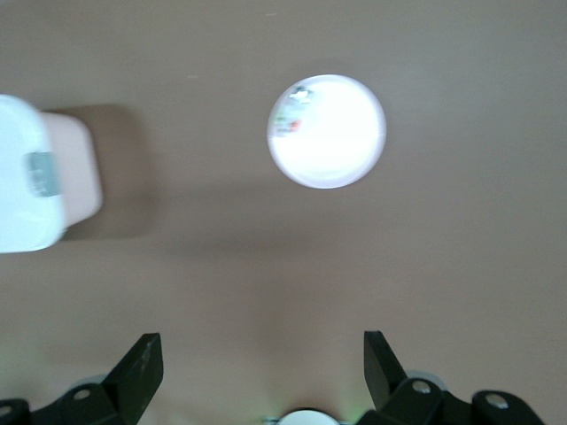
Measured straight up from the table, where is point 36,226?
approximately 6.1 in
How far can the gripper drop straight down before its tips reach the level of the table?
approximately 18.1 in
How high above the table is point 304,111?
approximately 0.7 in
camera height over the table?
approximately 23.7 in
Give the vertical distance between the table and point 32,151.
approximately 6.1 in
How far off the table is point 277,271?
approximately 0.0 in
